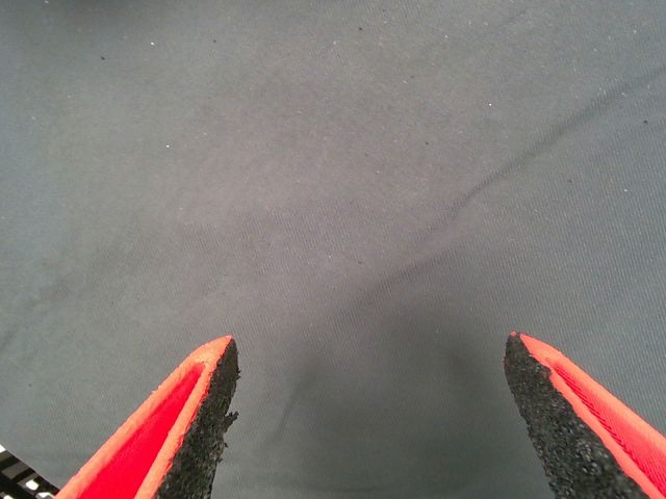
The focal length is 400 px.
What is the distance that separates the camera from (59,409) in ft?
0.582

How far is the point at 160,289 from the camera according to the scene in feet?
0.558

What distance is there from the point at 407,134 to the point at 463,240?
48 millimetres

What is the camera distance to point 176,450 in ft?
0.217

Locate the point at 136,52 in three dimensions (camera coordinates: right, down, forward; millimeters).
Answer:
(-82, -84, 163)

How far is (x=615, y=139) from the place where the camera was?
0.155 metres

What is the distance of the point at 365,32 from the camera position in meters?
0.157

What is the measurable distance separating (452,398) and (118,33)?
20.4 cm

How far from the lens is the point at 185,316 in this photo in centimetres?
17.1

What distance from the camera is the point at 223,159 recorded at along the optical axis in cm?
16.4

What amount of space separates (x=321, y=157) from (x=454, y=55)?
0.066 m

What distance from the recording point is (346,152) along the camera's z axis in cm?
16.2

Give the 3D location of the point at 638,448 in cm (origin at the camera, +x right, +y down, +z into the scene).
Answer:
(4.9, 3.1, 6.4)

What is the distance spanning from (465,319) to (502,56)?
105 mm

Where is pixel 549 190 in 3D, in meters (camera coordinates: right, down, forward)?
(0.085, -0.026, 0.158)

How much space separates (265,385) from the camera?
171 millimetres

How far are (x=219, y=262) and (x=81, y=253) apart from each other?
2.39 inches

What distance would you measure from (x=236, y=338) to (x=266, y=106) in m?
0.097
